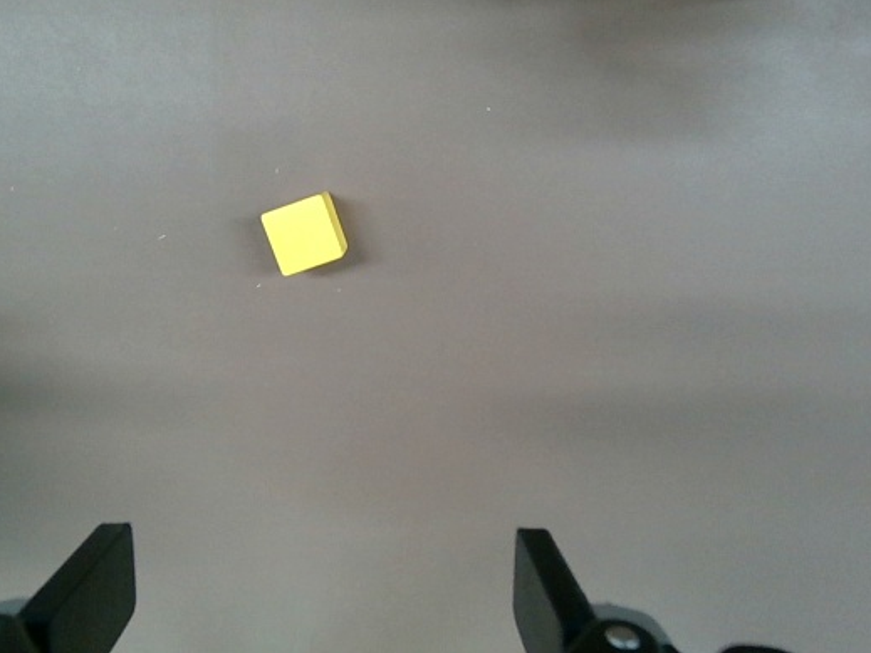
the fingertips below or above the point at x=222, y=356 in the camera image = Below.
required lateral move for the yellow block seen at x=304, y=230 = Left.
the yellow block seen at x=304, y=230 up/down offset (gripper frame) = Up: 3 inches.
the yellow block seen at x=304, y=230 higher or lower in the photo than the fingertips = Higher.
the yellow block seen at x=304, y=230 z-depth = 19 inches.
